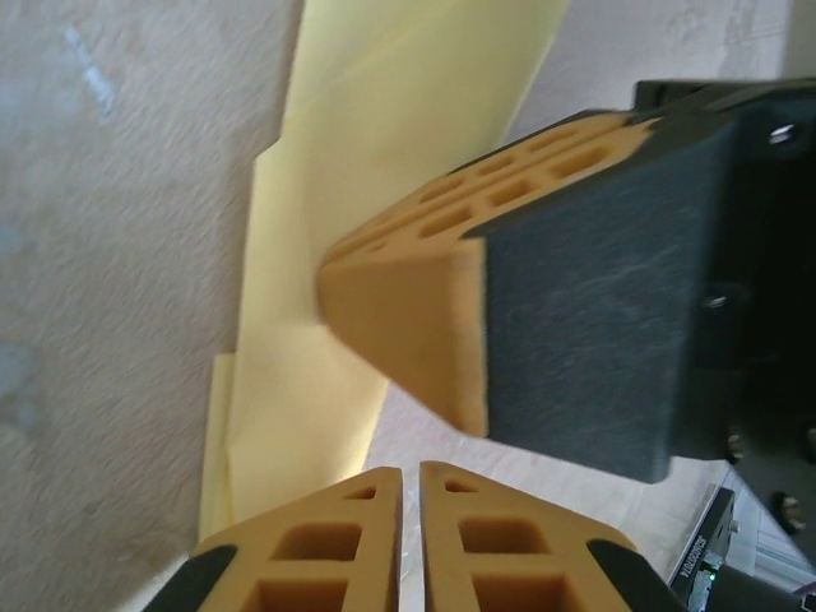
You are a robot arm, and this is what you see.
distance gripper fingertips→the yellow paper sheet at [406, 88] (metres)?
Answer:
It measures 0.084 m.
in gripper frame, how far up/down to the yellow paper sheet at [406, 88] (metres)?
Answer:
Move the gripper 0.066 m up.
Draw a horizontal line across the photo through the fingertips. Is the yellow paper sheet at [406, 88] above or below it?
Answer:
The yellow paper sheet at [406, 88] appears above the fingertips in the photo.
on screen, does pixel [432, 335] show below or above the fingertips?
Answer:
Pixel [432, 335] appears above the fingertips in the image.
